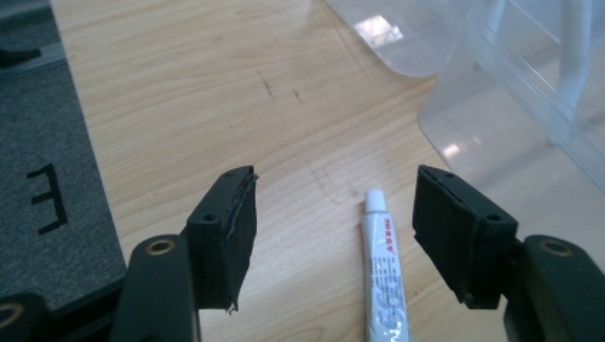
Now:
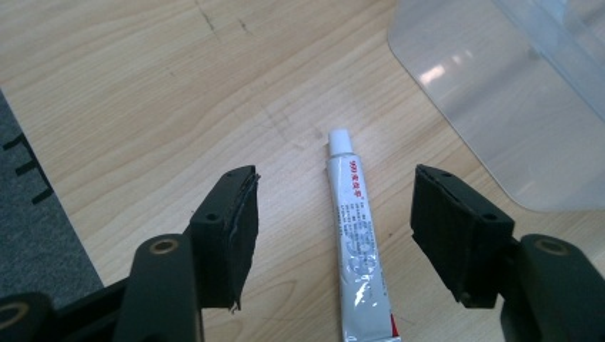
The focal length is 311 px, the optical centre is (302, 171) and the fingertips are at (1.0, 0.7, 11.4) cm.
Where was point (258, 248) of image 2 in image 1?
[290, 290]
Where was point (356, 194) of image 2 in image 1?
[388, 249]
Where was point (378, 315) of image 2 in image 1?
out of view
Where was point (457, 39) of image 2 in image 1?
[480, 125]
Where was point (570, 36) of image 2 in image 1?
[579, 131]
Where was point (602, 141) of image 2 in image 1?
out of view
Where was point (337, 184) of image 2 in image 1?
[371, 238]
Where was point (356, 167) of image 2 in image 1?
[389, 224]
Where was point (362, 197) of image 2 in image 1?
[393, 252]
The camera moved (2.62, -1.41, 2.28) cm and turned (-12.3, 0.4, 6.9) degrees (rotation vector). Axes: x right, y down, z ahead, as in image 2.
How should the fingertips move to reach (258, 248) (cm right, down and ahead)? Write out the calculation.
Same point in image 1: (290, 290)
Lens distortion: small
With the camera's turn undone = (290, 290) rotated by (12.3, -0.4, -6.9) degrees = (298, 219)
Shift in x = 298 - 258 = 40 px
Pixels from centre = 298 - 302 = -4 px
Depth = (focal length * move right - pixels from centre * move ahead) / shift = (311 * 2.62 - (-4) * 2.28) / 40 = (814.82 - (-9.12)) / 40 = 823.94 / 40 = 20.6 cm
Right of the camera = (x - centre x) * depth / focal length = (258 - 302) * 20.6 / 311 = -2.9 cm
Down from the camera = (y - centre y) * depth / focal length = (248 - 171) * 20.6 / 311 = 5.1 cm
From the fingertips = (right, down, depth) - fingertips = (-2.9, 5.1, 20.6) - (1.0, 0.7, 11.4) = (-3.9, 4.4, 9.2) cm
Between the fingers? no
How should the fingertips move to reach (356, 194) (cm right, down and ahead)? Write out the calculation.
Same point in image 1: (388, 249)
Lens distortion: small
With the camera's turn undone = (388, 249) rotated by (12.3, -0.4, -6.9) degrees = (388, 170)
Shift in x = 388 - 356 = 32 px
Pixels from centre = 388 - 302 = 86 px
Depth = (focal length * move right - pixels from centre * move ahead) / shift = (311 * 2.62 - 86 * 2.28) / 32 = (814.82 - 196.08) / 32 = 618.74 / 32 = 19.3 cm
Right of the camera = (x - centre x) * depth / focal length = (356 - 302) * 19.3 / 311 = 3.4 cm
Down from the camera = (y - centre y) * depth / focal length = (194 - 171) * 19.3 / 311 = 1.4 cm
From the fingertips = (right, down, depth) - fingertips = (3.4, 1.4, 19.3) - (1.0, 0.7, 11.4) = (2.4, 0.7, 7.9) cm
Between the fingers? no
